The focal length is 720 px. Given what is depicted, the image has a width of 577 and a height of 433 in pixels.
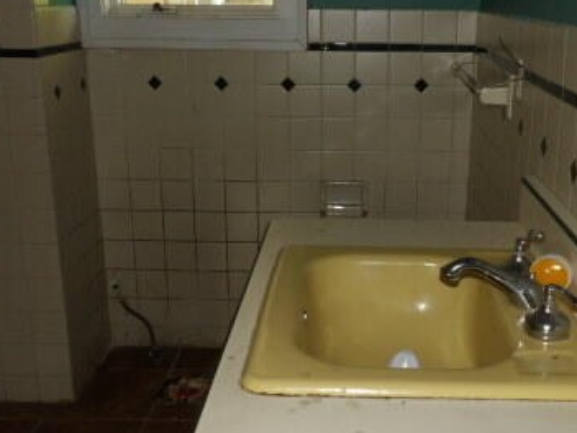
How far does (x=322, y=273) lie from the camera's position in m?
1.38

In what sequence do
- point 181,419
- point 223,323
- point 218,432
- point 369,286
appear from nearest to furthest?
point 218,432 < point 369,286 < point 181,419 < point 223,323

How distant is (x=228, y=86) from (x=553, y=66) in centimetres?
143

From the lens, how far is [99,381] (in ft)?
8.73

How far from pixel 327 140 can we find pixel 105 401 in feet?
3.89

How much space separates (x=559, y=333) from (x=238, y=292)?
1875 mm

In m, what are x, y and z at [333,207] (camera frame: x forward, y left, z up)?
(2.63, -0.17, 0.03)

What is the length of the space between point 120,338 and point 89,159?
28.6 inches

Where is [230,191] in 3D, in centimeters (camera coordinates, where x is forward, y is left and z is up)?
(269, 21, 9)

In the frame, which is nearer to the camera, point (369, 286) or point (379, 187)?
point (369, 286)

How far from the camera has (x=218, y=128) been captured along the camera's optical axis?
2633mm

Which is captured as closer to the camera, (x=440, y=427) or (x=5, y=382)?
(x=440, y=427)

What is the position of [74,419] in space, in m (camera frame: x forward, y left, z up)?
(2.42, 0.69, -0.66)

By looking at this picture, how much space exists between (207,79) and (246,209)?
1.61 feet

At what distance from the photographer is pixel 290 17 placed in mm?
2498

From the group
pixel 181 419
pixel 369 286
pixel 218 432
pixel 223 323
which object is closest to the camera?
pixel 218 432

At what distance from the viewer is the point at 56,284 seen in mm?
2414

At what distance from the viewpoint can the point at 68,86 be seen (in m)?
2.45

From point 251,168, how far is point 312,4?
0.62 m

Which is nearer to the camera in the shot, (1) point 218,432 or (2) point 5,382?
(1) point 218,432

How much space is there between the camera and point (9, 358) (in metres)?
2.50

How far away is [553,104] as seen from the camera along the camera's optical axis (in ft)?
4.48

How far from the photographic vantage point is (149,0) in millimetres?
2614
